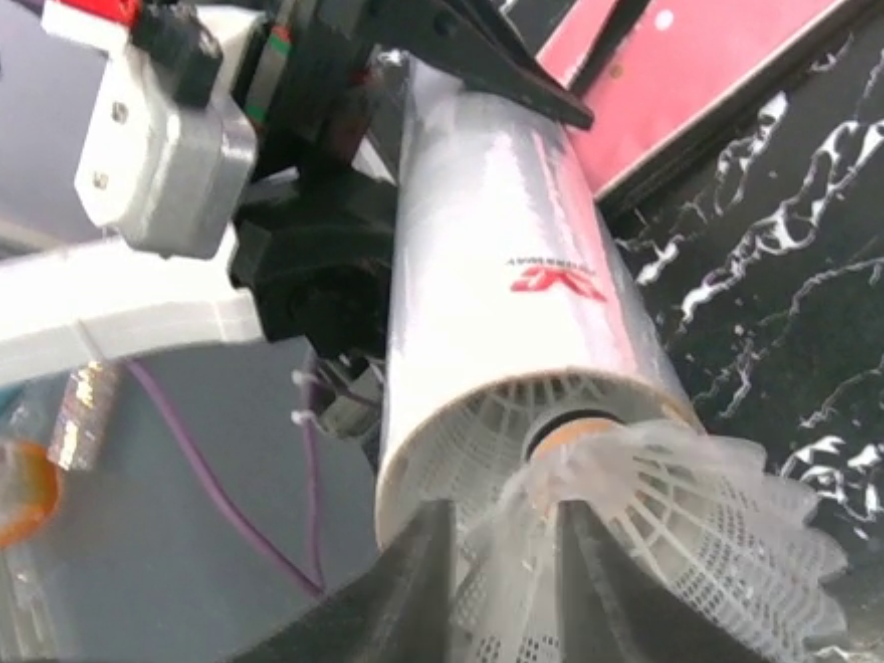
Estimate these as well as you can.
Does the white shuttlecock seen at <704, 517> miss out on being the more distant of it and the black strap seen at <633, 3> from the lens? yes
If the two were slid sideways, each keeping its distance from the camera, until they overlapped in the picture, which of the black strap seen at <633, 3> or the white shuttlecock seen at <704, 517> would be partly hidden? the black strap
Imagine arms parked at each side of the frame. Which arm, left or right, would need to stretch less to reach the white shuttlecock seen at <704, 517>? right
If a crop mistakenly cut the black strap seen at <633, 3> out of the photo, which half was removed, left or right? right
Which image direction, left or right, takes a centred tool toward the white shuttlecock seen at <704, 517>? right
